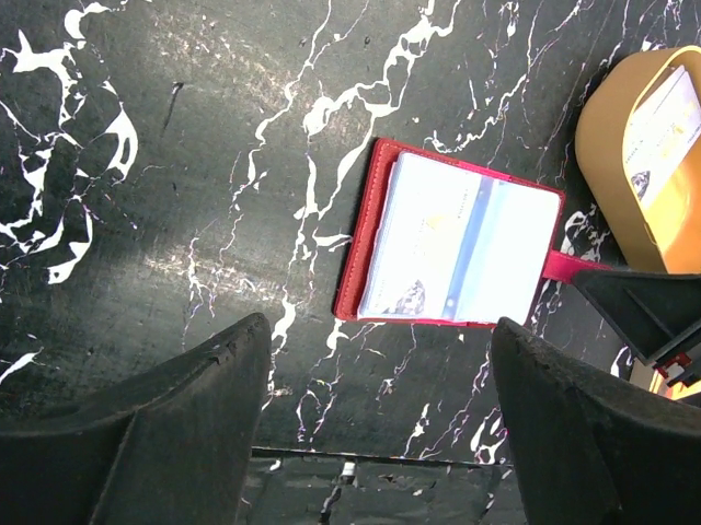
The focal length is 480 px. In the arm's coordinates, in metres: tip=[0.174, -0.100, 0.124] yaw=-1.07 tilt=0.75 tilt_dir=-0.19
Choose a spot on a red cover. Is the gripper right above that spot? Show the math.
Red cover: at (561, 265)
Going straight down, the gripper lands at: (270, 240)
Offset right in the picture ~ 0.213 m
Offset up in the picture ~ -0.046 m
Picture right, in the arm's axes = (cos(yaw), sin(yaw)) = (cos(-1.07), sin(-1.07)) = (0.480, -0.877)
Picture up, in the arm's axes = (-sin(yaw), cos(yaw)) = (0.877, 0.480)
Move = offset right * picture right + offset up * picture up = 0.213 * (0.480, -0.877) + (-0.046) * (0.877, 0.480) = (0.062, -0.209) m
New position = tip + move = (0.174, -0.100) + (0.062, -0.209) = (0.236, -0.309) m
Length of the move = sqrt(0.062**2 + (-0.209)**2) = 0.218 m
Lined up (within 0.02 m)? 0.218 >= 0.02, so no
